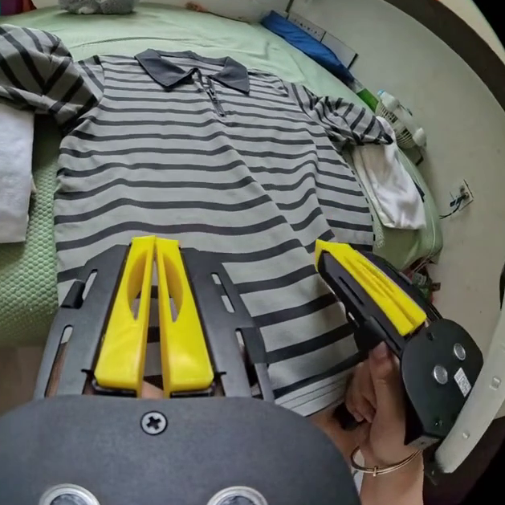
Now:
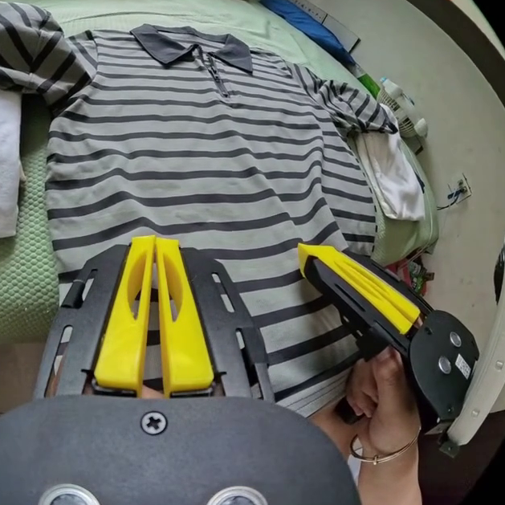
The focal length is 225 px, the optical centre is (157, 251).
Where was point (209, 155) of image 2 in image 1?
[206, 169]
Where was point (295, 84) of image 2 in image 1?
[291, 102]
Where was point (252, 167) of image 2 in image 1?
[248, 176]
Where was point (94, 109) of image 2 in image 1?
[100, 129]
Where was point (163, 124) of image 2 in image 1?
[163, 141]
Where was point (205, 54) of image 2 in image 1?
[205, 77]
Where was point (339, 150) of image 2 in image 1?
[333, 163]
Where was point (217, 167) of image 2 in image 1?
[213, 180]
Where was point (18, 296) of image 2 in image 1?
[25, 297]
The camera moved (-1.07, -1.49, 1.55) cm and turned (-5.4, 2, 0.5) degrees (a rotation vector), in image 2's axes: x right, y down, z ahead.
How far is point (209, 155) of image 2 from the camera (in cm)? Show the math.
Match in image 1: (206, 169)
Lens distortion: too large to triangulate
Estimated depth ~ 26.2 cm
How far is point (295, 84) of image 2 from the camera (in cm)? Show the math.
Match in image 1: (291, 102)
Lens distortion: too large to triangulate
Estimated depth ~ 34.7 cm
